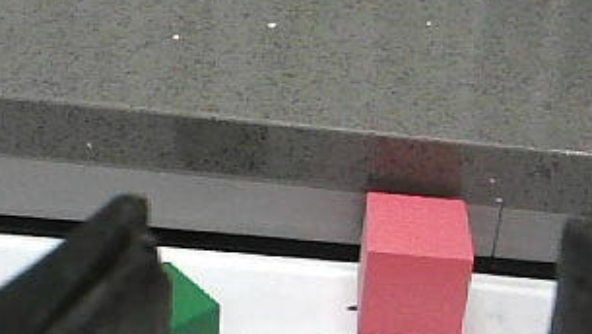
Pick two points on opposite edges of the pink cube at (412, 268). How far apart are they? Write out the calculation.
Physical size: about 6.2 cm
Opposite edges: (359, 264), (471, 274)
Size in the image = sqrt((471 - 359)^2 + (274 - 264)^2) = 112 px
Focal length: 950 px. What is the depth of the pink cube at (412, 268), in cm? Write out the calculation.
Depth = focal length * physical size / size in the image = 950 * 6.2 / 112 = 52.6 cm
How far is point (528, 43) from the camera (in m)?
0.73
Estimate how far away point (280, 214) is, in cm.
60.0
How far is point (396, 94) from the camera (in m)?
0.62
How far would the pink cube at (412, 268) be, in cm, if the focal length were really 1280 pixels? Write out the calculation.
Depth = focal length * physical size / size in the image = 1280 * 6.2 / 112 = 70.9 cm
